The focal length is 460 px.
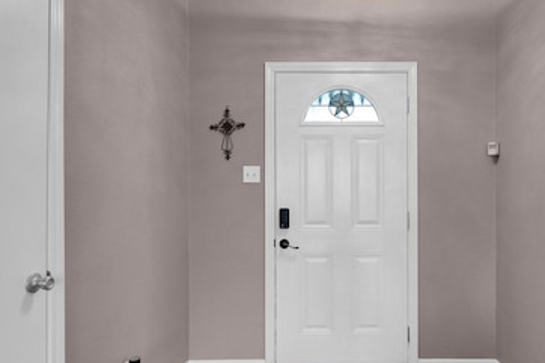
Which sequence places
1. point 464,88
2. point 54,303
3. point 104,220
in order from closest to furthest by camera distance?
point 54,303
point 104,220
point 464,88

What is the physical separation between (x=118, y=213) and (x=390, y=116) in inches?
71.9

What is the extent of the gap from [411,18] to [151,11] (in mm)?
1646

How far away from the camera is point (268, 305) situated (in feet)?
10.1

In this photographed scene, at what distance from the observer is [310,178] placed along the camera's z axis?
310 centimetres

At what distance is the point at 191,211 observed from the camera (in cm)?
317

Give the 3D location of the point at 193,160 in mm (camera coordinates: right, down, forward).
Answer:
(-511, -137, 3178)

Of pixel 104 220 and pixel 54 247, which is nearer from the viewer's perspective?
pixel 54 247

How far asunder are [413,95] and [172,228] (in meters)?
1.77

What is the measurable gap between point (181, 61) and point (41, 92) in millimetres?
1536

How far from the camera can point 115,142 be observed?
2140 millimetres

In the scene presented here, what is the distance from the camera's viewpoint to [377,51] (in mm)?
3042

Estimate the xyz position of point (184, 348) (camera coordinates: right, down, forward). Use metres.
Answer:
(-0.55, 1.09, 3.04)

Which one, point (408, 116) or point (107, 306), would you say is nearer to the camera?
point (107, 306)

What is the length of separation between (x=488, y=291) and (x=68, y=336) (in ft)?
8.13

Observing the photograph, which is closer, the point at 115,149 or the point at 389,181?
the point at 115,149

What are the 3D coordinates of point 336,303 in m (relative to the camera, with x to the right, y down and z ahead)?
(0.45, 0.83, 3.07)

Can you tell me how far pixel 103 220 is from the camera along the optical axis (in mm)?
2015

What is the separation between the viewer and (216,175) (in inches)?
125

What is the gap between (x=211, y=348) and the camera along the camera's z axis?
10.2ft

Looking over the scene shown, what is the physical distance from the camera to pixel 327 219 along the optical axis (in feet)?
10.1

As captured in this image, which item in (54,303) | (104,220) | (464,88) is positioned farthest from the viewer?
(464,88)

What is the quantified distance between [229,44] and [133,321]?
1859mm
